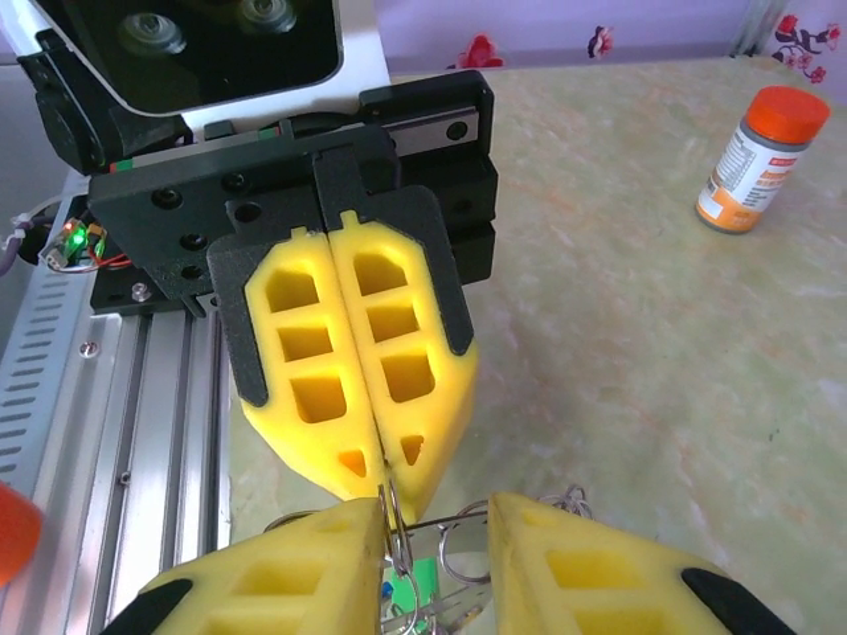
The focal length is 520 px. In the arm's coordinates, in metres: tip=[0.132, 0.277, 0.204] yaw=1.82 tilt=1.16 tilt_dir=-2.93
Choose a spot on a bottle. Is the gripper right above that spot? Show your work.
Bottle: pixel (784, 119)
Where the gripper would land: below the image
Offset right in the image ≈ 0.265 m
Offset up in the image ≈ 0.315 m
Image right, in the arm's axes = (cos(yaw), sin(yaw)) = (cos(1.82), sin(1.82)) = (-0.247, 0.969)
Image up, in the arm's axes = (-sin(yaw), cos(yaw)) = (-0.969, -0.247)
Move = offset right · image right + offset up · image up = 0.265 · (-0.247, 0.969) + 0.315 · (-0.969, -0.247) = (-0.371, 0.179) m
Target = tip + move = (0.132, 0.277) + (-0.371, 0.179) = (-0.239, 0.456) m
Distance to move = √((-0.371)² + 0.179²) = 0.412 m
Lined up (within 0.02 m)? 0.412 ≥ 0.02, so no
